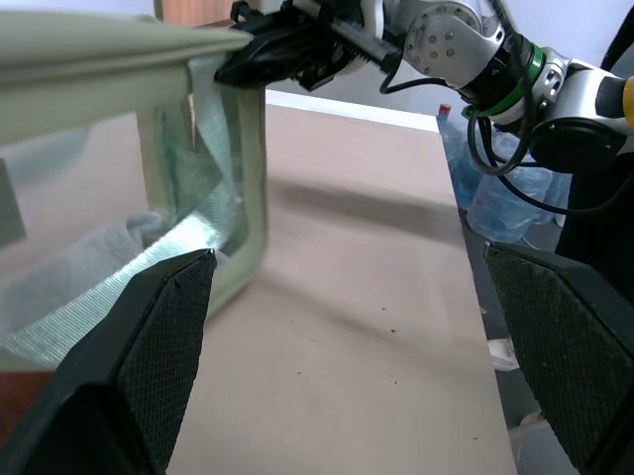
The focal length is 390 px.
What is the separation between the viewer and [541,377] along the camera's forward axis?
3.02 inches

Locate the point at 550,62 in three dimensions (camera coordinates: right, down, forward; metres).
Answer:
(0.178, -0.135, 0.295)

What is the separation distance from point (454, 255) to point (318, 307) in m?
0.140

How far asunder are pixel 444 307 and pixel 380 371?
3.18 inches

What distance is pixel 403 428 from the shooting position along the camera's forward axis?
20.2cm

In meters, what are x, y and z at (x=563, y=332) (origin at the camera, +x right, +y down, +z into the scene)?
(0.045, 0.017, 0.071)

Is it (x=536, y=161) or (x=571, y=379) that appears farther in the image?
(x=536, y=161)

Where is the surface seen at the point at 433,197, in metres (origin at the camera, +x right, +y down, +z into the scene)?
(0.126, -0.046, 0.425)

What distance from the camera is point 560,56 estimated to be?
0.983 ft

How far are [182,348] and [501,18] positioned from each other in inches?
12.25

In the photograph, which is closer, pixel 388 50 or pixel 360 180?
pixel 388 50

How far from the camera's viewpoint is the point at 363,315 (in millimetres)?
268

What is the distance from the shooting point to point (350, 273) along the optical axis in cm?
30.4

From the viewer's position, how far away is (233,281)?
0.866 ft

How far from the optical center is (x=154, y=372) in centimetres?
6.5

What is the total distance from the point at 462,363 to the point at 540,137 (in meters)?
0.195

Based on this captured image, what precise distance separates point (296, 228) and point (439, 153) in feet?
0.922

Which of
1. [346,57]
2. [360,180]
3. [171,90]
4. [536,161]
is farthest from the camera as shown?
[360,180]

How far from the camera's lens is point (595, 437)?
0.205 feet

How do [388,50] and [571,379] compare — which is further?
[388,50]

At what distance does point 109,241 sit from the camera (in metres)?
0.243

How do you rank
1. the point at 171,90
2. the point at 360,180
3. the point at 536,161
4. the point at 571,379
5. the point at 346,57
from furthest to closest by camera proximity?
the point at 360,180
the point at 536,161
the point at 346,57
the point at 171,90
the point at 571,379
